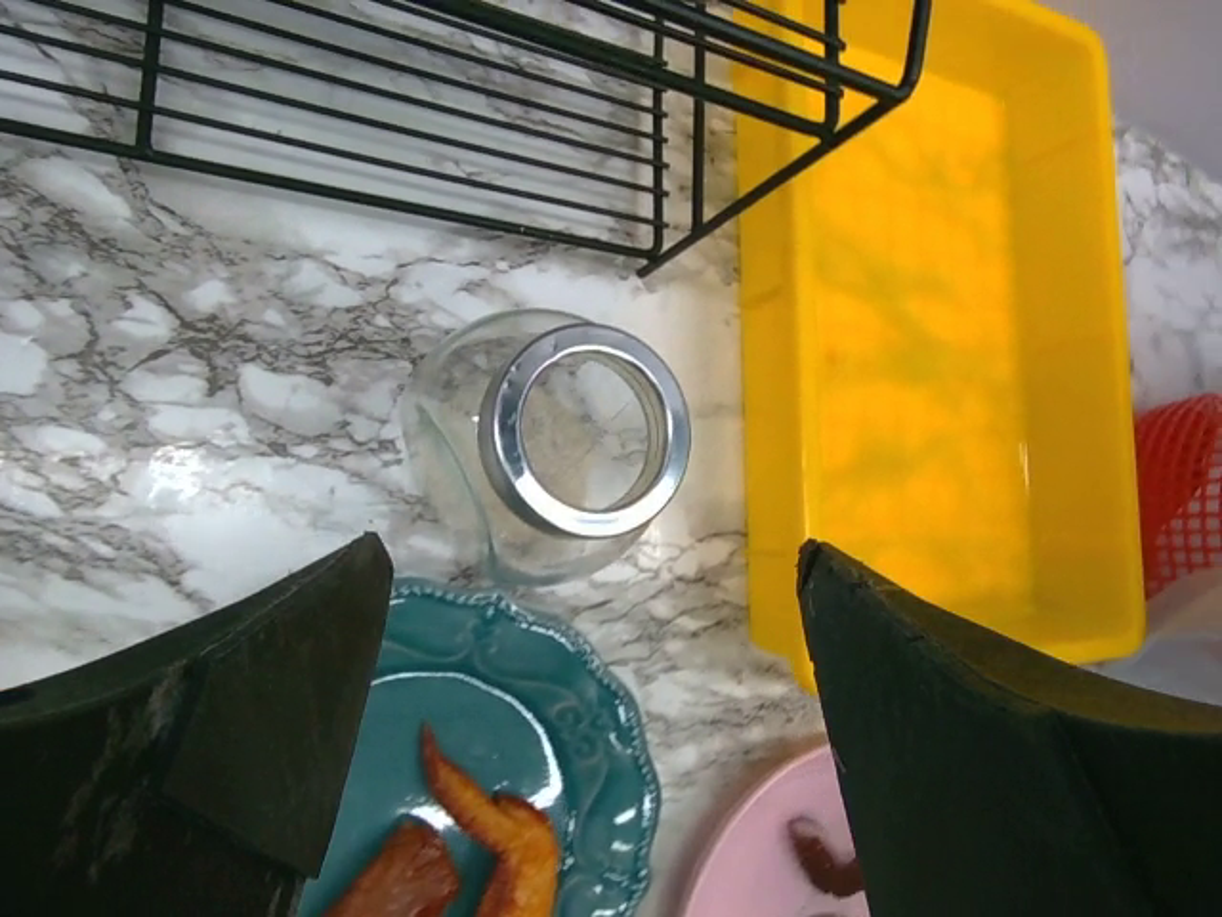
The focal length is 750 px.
1. which of the yellow tray and the teal plate at (520, 698) does the camera see from farther away
The yellow tray.
2. Any idea how wide the silver lid is?
~6.8 cm.
3. Camera-to-pink plate at (749, 874) range?
~36.6 cm.
